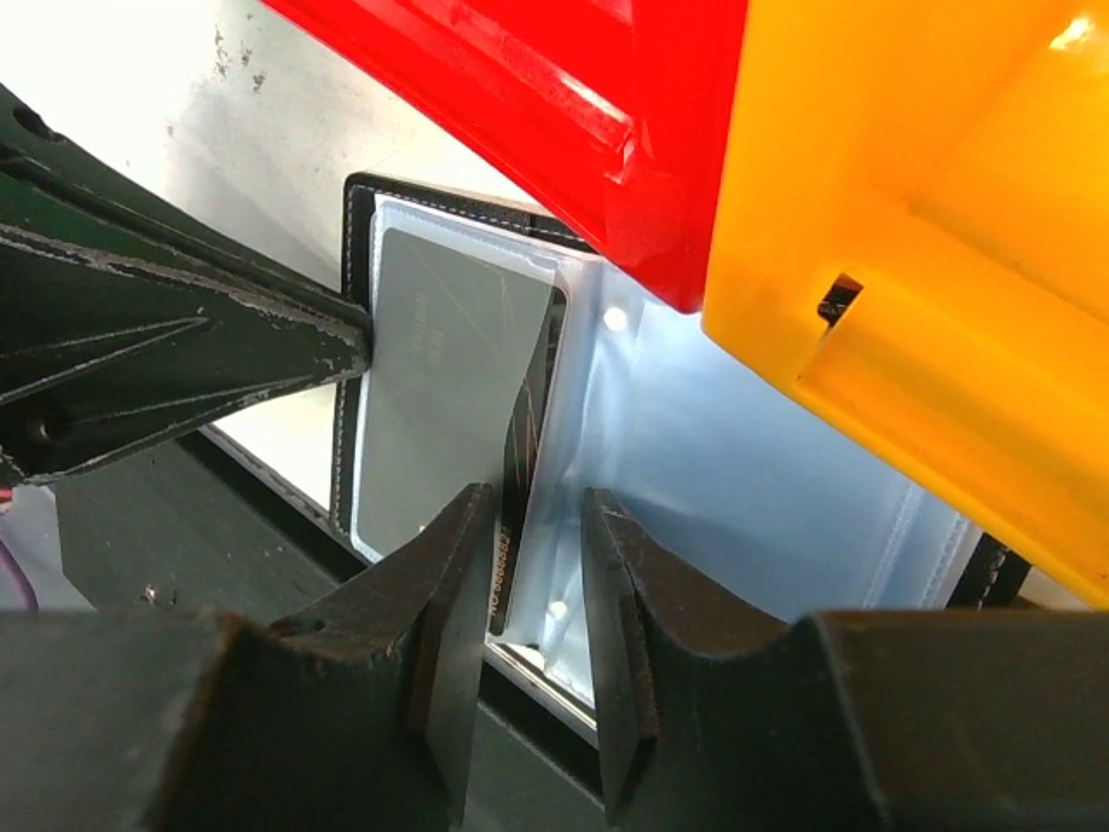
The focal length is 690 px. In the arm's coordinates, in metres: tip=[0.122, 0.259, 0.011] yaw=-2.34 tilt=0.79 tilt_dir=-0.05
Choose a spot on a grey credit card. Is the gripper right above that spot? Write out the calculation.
Grey credit card: pixel (468, 328)
Going straight down, the gripper lands at: (541, 497)
Offset right in the image: about -0.021 m
Offset up in the image: about 0.036 m
Image right, in the arm's axes = (cos(yaw), sin(yaw)) = (cos(-2.34), sin(-2.34)) = (-0.696, -0.718)
Image up, in the arm's axes = (-sin(yaw), cos(yaw)) = (0.718, -0.696)
Move = offset right * image right + offset up * image up = -0.021 * (-0.696, -0.718) + 0.036 * (0.718, -0.696) = (0.040, -0.010) m
New position = tip + move = (0.122, 0.259) + (0.040, -0.010) = (0.162, 0.249) m
Length of the move = sqrt(0.040^2 + (-0.010)^2) = 0.041 m
Lined up (within 0.02 m)? 0.041 >= 0.02, so no
